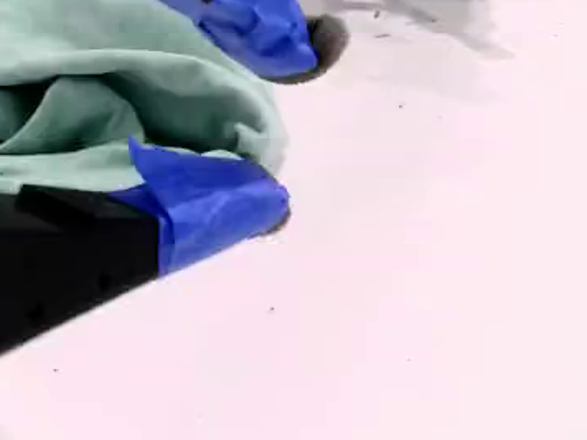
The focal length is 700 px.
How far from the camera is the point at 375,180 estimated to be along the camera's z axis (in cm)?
13.8

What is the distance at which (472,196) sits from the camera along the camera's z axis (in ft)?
0.43

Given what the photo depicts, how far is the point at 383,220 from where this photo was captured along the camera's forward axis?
0.13m

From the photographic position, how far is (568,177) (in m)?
0.14

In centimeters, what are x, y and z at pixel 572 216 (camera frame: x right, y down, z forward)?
(5.1, -0.1, 12.6)

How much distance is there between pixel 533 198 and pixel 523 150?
17 mm

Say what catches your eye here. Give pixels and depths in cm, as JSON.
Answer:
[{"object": "smooth worktop", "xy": [541, 292], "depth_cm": 11.3}]

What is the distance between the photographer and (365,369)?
0.10 metres

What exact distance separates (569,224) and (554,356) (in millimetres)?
32

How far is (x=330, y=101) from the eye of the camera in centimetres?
16.3

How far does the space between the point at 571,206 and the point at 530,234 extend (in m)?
0.01

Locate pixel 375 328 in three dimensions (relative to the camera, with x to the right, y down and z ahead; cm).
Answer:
(1.3, 1.8, 11.0)

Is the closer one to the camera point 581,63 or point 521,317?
point 521,317

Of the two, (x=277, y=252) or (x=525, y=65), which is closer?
(x=277, y=252)

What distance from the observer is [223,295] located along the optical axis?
11.7cm

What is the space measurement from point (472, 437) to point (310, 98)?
0.10m

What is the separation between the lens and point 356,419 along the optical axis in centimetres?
9.8
